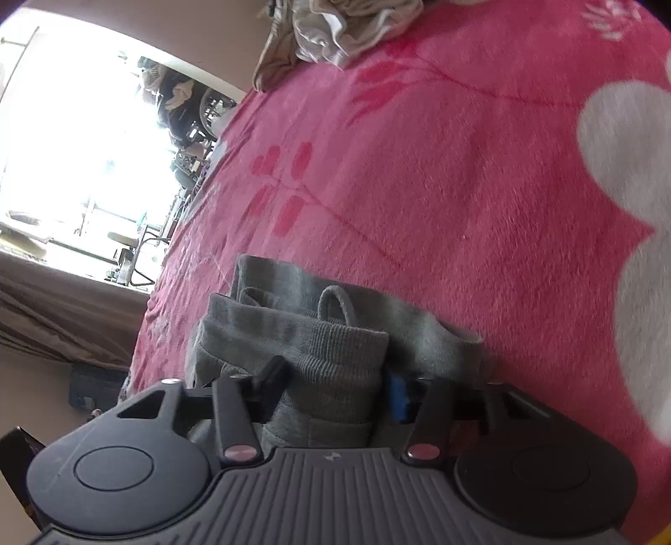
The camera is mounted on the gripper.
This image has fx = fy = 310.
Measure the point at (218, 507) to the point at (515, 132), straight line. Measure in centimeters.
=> 21.4cm.
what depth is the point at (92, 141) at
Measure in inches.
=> 70.6in.
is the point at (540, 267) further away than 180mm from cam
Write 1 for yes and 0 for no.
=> 0
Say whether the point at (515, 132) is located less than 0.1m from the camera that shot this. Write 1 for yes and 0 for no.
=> 0
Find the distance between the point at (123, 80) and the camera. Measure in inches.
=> 64.9in.
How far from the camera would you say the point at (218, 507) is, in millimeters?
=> 39mm.
